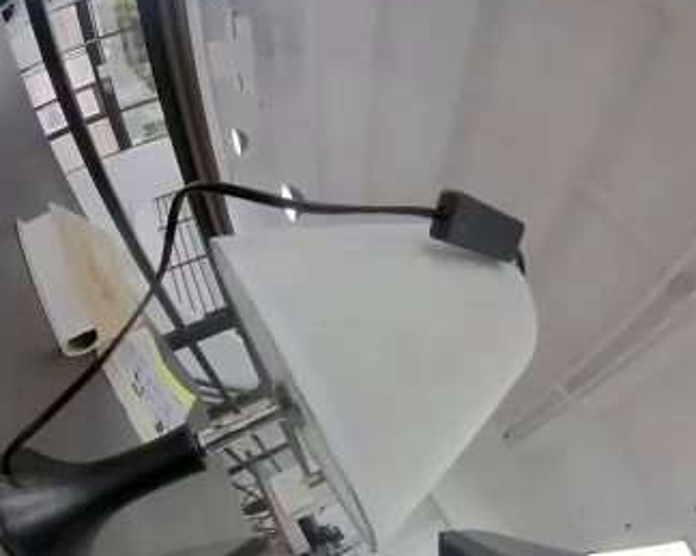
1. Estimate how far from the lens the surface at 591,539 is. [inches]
89.3in.
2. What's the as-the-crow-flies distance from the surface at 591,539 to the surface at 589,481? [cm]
80.2cm.
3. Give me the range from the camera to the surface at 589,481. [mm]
2393mm.
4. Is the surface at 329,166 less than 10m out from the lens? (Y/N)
Y.
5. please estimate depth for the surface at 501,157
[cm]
308.2cm.
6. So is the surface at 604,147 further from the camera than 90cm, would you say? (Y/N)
Y.
